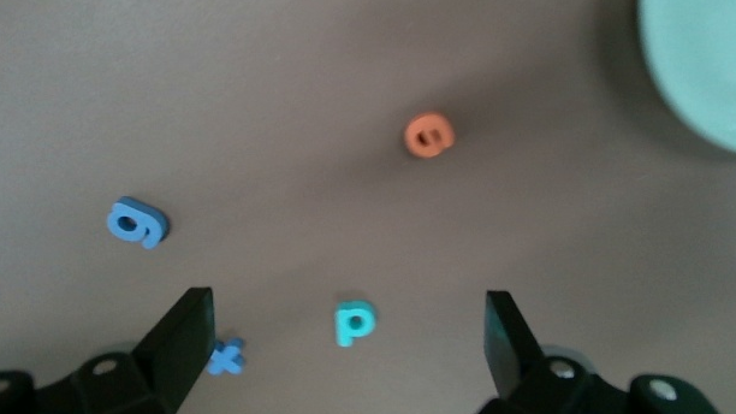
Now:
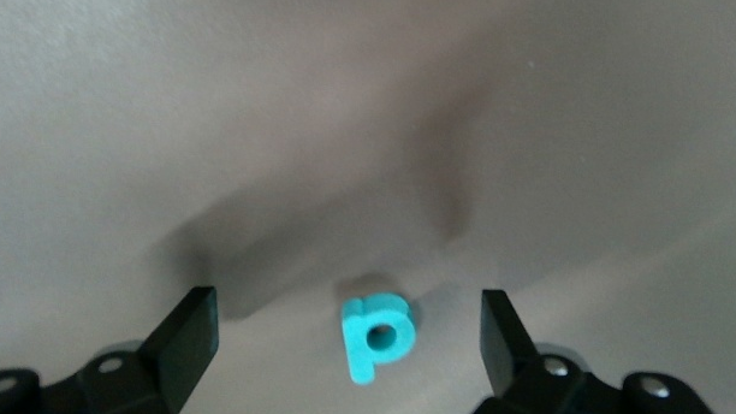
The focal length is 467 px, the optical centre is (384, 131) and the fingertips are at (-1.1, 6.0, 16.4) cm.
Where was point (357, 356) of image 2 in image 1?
[342, 332]
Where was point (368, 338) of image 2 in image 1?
[348, 322]
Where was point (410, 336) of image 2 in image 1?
[372, 323]
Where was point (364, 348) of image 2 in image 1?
[346, 327]
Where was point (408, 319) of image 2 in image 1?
[371, 314]
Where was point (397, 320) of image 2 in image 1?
[365, 314]
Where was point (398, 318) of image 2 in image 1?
[365, 313]
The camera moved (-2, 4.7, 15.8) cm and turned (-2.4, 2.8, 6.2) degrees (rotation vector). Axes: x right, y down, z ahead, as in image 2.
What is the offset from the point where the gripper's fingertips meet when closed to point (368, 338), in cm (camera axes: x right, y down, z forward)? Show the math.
Match in image 1: (348, 322)
Lens distortion: small
Corrected for the turn = (348, 322) rotated by (2.4, -2.8, -6.2) degrees = (345, 304)
Parallax in y = 304 − 338 = -34 px
Pixels from centre = 304 − 131 = 173 px
Depth = (focal length × move down − pixels from centre × move ahead) ÷ parallax = (467 × 4.7 − 173 × 15.8) ÷ (-34) = (2194.9 − 2733.4) ÷ (-34) = -538.5 ÷ (-34) = 15.8 cm
Right of the camera = (x − centre x) × depth ÷ focal length = (368 − 384) × 15.8 ÷ 467 = -0.5 cm
Down from the camera = (y − centre y) × depth ÷ focal length = (338 − 131) × 15.8 ÷ 467 = 7.0 cm
Offset = (right, down, depth) − fingertips = (-0.5, 7.0, 15.8) − (-1.1, 6.0, 16.4) = (0.6, 1.0, -0.6) cm
Between the fingers? maybe
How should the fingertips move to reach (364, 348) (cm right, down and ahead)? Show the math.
Match in image 1: (346, 327)
Lens distortion: small
Corrected for the turn = (346, 327) rotated by (2.4, -2.8, -6.2) degrees = (344, 309)
Parallax in y = 309 − 348 = -39 px
Pixels from centre = 309 − 131 = 178 px
Depth = (focal length × move down − pixels from centre × move ahead) ÷ parallax = (467 × 4.7 − 178 × 15.8) ÷ (-39) = (2194.9 − 2812.4) ÷ (-39) = -617.5 ÷ (-39) = 15.8 cm
Right of the camera = (x − centre x) × depth ÷ focal length = (364 − 384) × 15.8 ÷ 467 = -0.7 cm
Down from the camera = (y − centre y) × depth ÷ focal length = (348 − 131) × 15.8 ÷ 467 = 7.3 cm
Offset = (right, down, depth) − fingertips = (-0.7, 7.3, 15.8) − (-1.1, 6.0, 16.4) = (0.4, 1.3, -0.6) cm
Between the fingers? maybe
